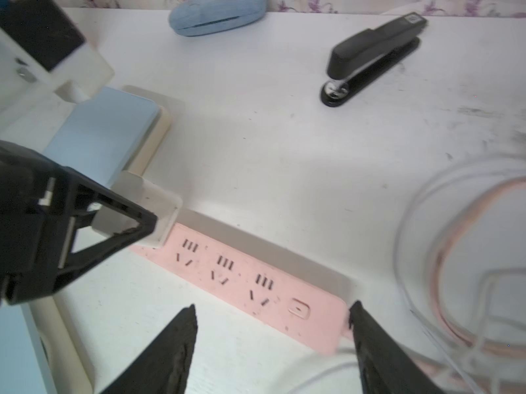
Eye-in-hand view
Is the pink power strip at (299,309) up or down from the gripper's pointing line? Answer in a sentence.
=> The gripper should go down.
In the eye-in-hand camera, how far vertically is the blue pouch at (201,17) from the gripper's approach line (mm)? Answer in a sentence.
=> Go 167mm up.
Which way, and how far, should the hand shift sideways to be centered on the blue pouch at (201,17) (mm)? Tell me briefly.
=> Around 112mm left.
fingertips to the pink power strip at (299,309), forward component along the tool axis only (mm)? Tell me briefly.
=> 68mm from the fingertips.
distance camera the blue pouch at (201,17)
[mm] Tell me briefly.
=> Depth: 346mm.
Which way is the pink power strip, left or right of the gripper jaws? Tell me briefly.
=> The pink power strip? right.
